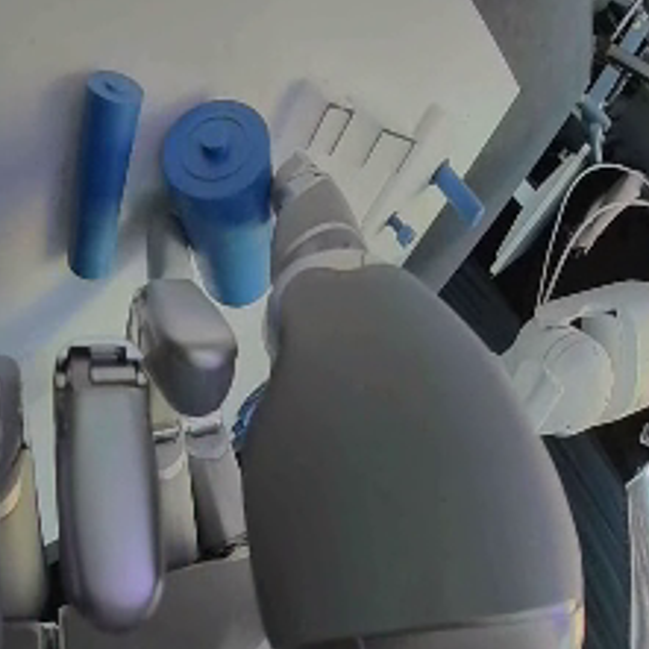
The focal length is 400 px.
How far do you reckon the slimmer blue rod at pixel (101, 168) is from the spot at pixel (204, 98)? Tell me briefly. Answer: Around 0.042 meters, point to point.
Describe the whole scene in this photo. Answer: Grey robotic fingers reach over a pale tabletop, close to a thick blue cylinder with a small raised knob on its end. A thinner blue cylinder stands to its left, and a white piece with rectangular outlines and small blue parts lies to the right. Beyond the table edge are dark surroundings with white cables and a white mechanical part.
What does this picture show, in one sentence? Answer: A grey robotic hand is reaching toward blue cylindrical objects on a pale table, with cables and equipment in the background.
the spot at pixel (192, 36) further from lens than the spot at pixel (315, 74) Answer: No
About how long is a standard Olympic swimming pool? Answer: 50 metres
